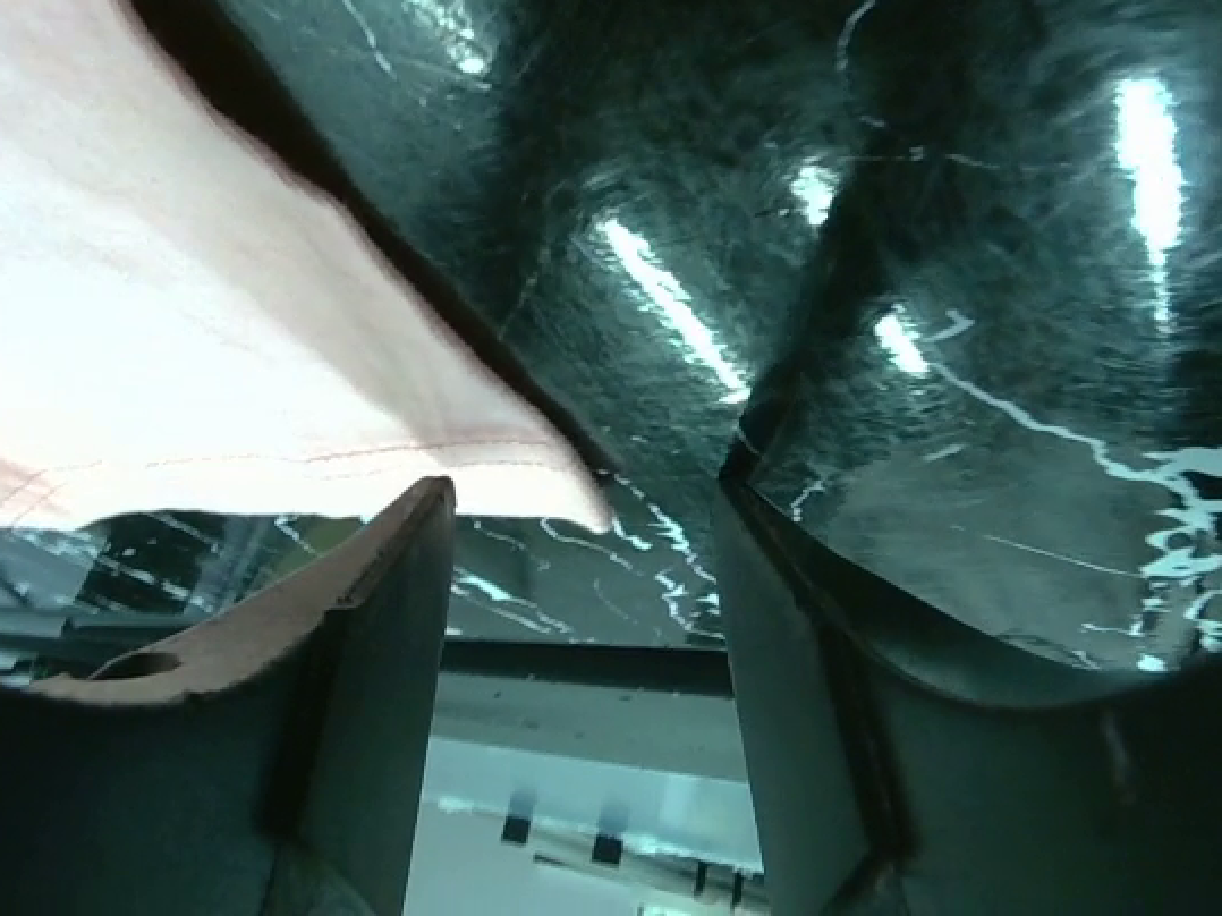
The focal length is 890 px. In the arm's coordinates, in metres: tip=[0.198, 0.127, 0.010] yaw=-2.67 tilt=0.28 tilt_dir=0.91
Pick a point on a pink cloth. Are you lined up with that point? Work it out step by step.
Pink cloth: at (116, 316)
Going straight down, the gripper lands at: (587, 476)
Gap right in the picture ≈ -0.079 m
Gap up in the picture ≈ 0.020 m
Picture right, in the arm's axes = (cos(yaw), sin(yaw)) = (cos(-2.67), sin(-2.67)) = (-0.891, -0.454)
Picture up, in the arm's axes = (-sin(yaw), cos(yaw)) = (0.454, -0.891)
Move = gap right × picture right + gap up × picture up = -0.079 × (-0.891, -0.454) + 0.020 × (0.454, -0.891) = (0.079, 0.018) m
Target = tip + move = (0.198, 0.127) + (0.079, 0.018) = (0.277, 0.145) m
Length of the move = √(0.079² + 0.018²) = 0.081 m
Lined up (within 0.02 m)? 0.081 ≥ 0.02, so no
